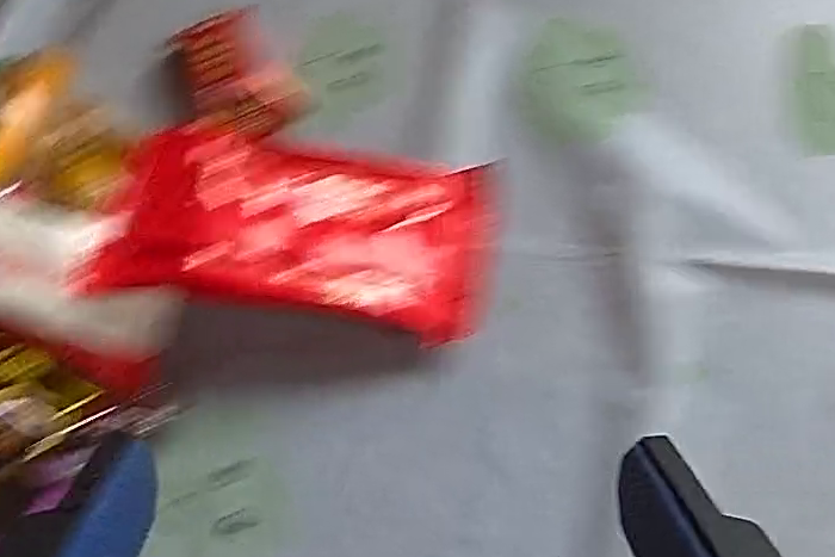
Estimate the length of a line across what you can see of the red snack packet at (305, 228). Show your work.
Actual size ~ 10.9 cm
Edge pixels: (126, 196), (486, 261)
Apparent size = sqrt((486 - 126)**2 + (261 - 196)**2) = 366 px
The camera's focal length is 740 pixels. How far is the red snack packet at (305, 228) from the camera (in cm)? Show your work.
Distance = focal length * actual size / apparent size = 740 * 10.9 / 366 = 22.0 cm
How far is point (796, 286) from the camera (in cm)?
19.4
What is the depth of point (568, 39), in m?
0.263
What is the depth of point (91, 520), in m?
0.088
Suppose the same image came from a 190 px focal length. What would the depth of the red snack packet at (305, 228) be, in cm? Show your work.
Distance = focal length * actual size / apparent size = 190 * 10.9 / 366 = 5.7 cm
